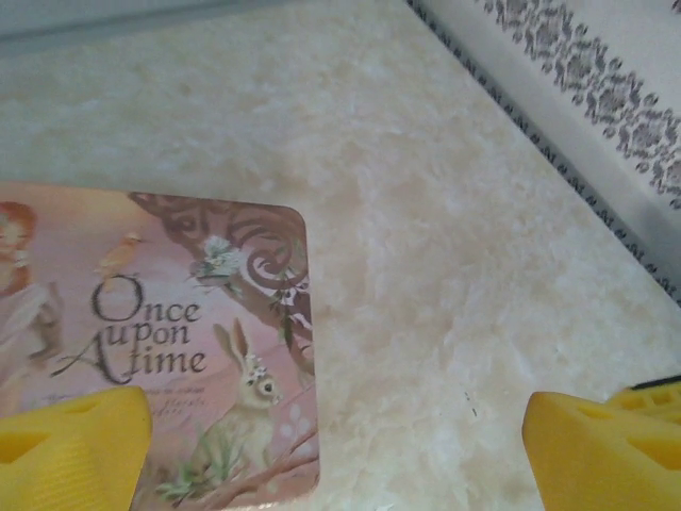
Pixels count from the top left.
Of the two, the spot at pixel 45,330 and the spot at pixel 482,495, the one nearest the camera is the spot at pixel 45,330.
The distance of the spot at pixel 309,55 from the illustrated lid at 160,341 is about 38.9 cm.
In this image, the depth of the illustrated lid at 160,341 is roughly 22.5 cm.
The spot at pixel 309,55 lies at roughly 48.6 cm from the camera.
